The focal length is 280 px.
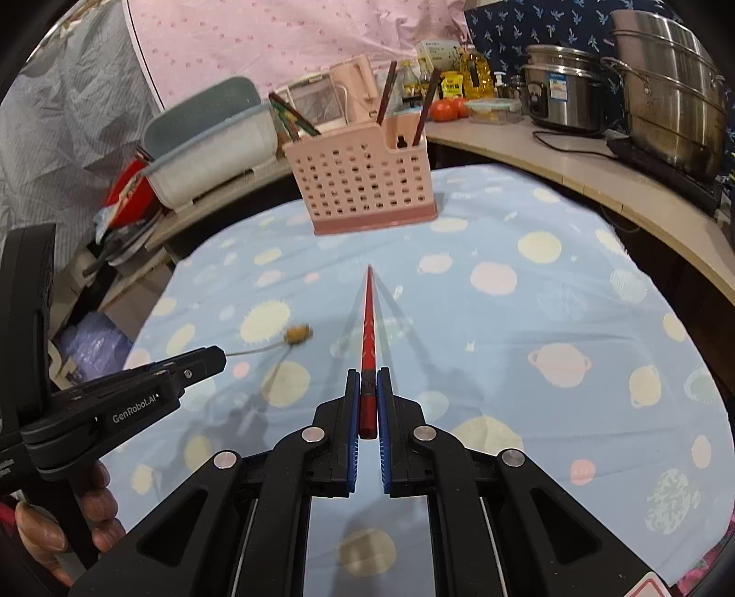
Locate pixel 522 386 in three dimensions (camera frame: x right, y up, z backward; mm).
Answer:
(108, -55, -176)

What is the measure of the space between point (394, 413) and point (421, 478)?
0.027 m

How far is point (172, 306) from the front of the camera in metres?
0.380

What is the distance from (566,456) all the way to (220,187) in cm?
90.0

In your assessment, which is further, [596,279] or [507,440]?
[596,279]

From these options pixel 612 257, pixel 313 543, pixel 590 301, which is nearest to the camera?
pixel 313 543

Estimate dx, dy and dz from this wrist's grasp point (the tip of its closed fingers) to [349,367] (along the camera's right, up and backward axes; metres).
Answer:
(-0.018, -0.011, -0.099)

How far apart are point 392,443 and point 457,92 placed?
111.3cm

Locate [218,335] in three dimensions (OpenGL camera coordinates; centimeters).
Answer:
(-17.6, -3.1, -29.9)

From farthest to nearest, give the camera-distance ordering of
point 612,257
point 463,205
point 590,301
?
point 463,205 → point 612,257 → point 590,301

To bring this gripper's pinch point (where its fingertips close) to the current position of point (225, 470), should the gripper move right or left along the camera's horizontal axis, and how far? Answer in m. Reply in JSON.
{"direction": "left", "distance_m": 0.038}

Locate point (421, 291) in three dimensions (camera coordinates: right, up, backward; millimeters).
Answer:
(50, 17, -270)

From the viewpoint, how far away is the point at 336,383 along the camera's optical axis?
220 millimetres

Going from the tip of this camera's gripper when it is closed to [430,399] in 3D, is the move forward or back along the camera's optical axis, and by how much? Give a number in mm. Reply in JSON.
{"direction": "forward", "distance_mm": 60}

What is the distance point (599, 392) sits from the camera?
0.150 meters

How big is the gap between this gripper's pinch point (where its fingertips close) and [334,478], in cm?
6.8

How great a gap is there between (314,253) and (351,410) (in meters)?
0.311

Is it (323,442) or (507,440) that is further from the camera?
(507,440)

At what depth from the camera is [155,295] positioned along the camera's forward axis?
2.251ft

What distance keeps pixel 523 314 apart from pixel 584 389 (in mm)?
85

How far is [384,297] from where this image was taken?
0.277 meters

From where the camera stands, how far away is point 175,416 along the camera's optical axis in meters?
0.225

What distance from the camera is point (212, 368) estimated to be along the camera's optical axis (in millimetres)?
166

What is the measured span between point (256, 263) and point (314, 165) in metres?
0.166

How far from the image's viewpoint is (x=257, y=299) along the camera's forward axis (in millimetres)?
331

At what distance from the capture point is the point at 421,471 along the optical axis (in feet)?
0.213

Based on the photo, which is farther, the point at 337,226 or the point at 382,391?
the point at 337,226
